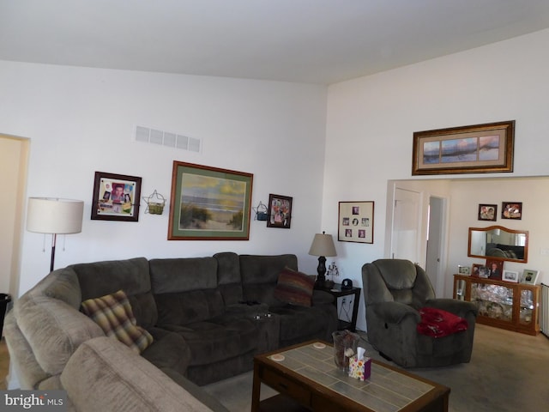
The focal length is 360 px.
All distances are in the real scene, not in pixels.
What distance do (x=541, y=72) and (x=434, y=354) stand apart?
9.95 feet

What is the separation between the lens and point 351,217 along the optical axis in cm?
499

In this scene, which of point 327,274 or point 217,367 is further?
point 327,274

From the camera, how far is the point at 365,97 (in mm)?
4961

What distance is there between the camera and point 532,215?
5.44 metres

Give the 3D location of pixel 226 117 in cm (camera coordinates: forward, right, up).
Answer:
(418, -56, 104)

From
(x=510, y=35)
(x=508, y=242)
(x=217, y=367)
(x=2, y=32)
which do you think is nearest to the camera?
(x=2, y=32)

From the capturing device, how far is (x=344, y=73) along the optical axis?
4.66 meters

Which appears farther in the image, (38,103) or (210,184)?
(210,184)

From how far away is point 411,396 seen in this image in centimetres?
200

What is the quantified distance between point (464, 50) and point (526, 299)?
3.56 meters

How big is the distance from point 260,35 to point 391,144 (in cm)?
243

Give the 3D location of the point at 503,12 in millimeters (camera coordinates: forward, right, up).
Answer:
(3146, 2012, 1703)

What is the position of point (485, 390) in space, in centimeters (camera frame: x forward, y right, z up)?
(313, 185, -161)

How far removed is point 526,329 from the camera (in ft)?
16.5

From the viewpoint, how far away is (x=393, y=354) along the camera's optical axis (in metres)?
3.62

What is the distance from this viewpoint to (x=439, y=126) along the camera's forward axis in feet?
14.1

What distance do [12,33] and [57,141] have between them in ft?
2.92

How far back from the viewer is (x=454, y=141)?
13.6 ft

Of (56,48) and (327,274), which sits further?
(327,274)

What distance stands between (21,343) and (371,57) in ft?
13.4

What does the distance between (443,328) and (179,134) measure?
10.7ft

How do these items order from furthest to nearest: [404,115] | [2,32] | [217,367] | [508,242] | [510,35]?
[508,242] > [404,115] > [510,35] > [217,367] > [2,32]
